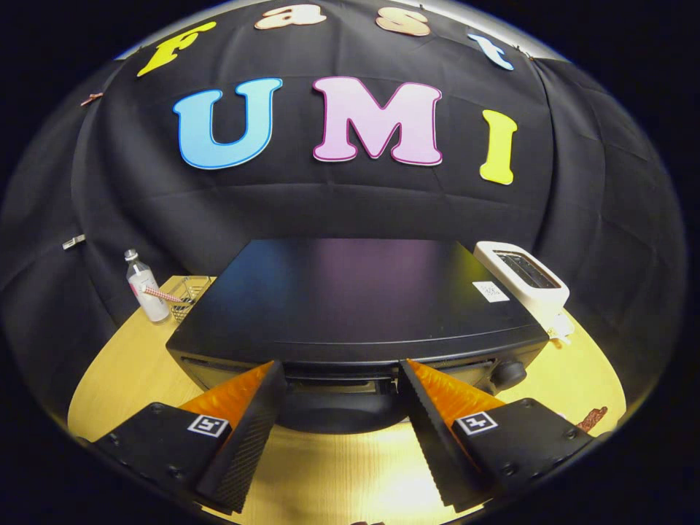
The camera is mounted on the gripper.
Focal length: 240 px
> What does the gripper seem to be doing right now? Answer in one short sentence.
It seems to be reaching toward the front of a black, box-shaped appliance, perhaps to open or close it.
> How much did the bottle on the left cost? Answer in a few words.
Can't tell from the photo.
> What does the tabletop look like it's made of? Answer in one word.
Wood
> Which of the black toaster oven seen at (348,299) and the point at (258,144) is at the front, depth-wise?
the black toaster oven seen at (348,299)
